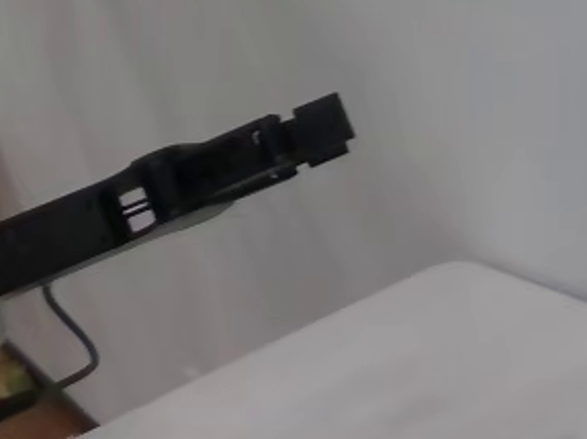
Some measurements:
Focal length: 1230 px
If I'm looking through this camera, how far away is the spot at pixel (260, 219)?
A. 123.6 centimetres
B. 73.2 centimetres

A.

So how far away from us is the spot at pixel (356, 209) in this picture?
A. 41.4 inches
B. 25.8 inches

A.

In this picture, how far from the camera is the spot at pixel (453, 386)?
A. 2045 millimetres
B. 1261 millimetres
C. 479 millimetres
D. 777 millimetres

D.

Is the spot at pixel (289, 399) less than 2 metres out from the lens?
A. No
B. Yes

B.

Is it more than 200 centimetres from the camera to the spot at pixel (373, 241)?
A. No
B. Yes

A.

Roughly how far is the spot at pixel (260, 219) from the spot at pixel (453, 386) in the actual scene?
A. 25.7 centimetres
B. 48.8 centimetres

B.

